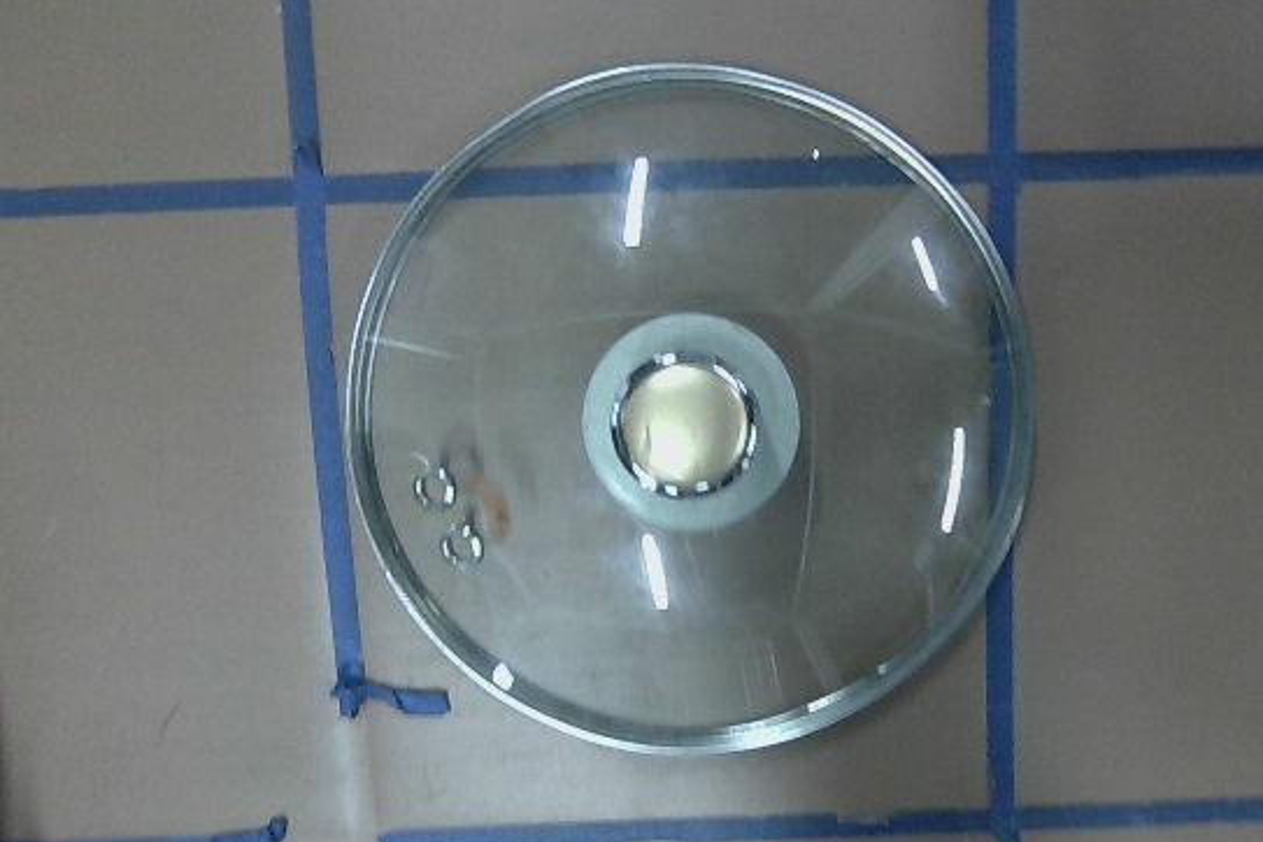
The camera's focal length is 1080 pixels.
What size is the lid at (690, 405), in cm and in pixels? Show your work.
Real size ≈ 24.0 cm
Edge pixels: (690, 66), (690, 747)
Size in the image = 747 - 66 = 681 px
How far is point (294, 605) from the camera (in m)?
0.392
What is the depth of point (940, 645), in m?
0.389
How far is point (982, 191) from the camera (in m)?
0.374
